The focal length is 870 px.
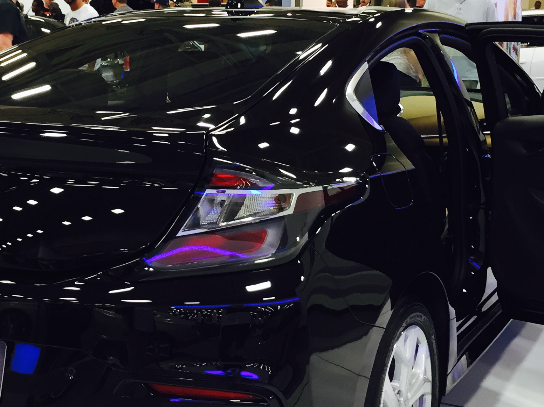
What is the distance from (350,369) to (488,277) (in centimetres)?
117

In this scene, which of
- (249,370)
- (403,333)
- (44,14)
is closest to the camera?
(249,370)

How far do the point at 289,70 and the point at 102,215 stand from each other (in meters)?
0.62

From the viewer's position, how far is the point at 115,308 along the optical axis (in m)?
1.68

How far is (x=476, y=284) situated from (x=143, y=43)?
127 cm

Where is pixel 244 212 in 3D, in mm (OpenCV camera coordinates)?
(-55, 17, 1718)

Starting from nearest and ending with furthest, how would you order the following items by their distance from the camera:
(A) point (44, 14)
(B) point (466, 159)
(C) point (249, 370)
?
1. (C) point (249, 370)
2. (B) point (466, 159)
3. (A) point (44, 14)

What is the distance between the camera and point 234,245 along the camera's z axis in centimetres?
171

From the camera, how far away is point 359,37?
88.5 inches

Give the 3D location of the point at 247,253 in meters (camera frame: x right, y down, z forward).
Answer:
(-0.05, 0.10, 1.71)

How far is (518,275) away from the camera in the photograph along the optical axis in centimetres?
271

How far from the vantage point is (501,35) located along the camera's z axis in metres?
2.70

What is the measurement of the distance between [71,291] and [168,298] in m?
0.20

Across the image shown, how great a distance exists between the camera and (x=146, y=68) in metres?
2.31

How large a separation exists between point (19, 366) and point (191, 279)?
1.30ft

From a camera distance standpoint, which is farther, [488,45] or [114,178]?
[488,45]

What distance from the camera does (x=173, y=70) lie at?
225 centimetres

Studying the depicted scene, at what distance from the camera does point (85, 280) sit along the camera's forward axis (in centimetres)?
171

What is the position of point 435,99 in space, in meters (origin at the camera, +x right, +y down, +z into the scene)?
(0.48, -0.31, 2.60)

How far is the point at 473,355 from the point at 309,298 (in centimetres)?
112

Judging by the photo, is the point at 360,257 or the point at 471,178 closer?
the point at 360,257

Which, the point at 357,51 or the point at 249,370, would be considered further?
the point at 357,51

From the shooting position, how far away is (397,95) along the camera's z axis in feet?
7.43
